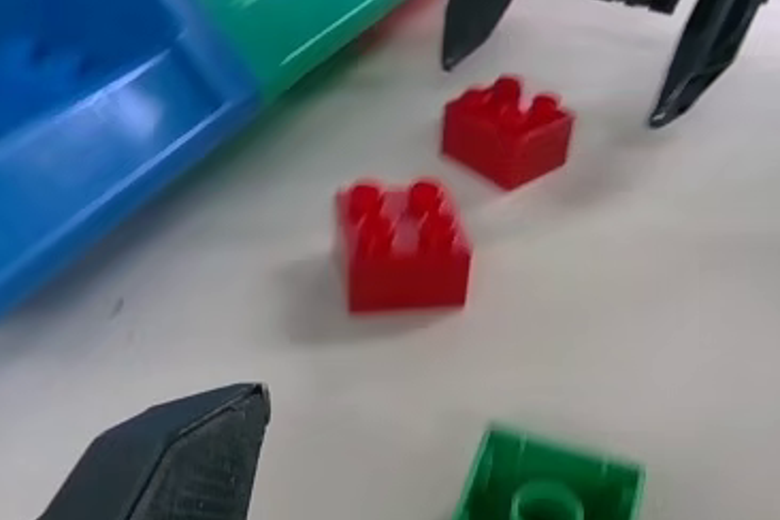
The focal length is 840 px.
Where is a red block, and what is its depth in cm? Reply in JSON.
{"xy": [506, 139], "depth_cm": 26.3}
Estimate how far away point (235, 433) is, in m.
0.089
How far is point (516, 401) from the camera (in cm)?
20.0
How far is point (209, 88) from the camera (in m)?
0.223
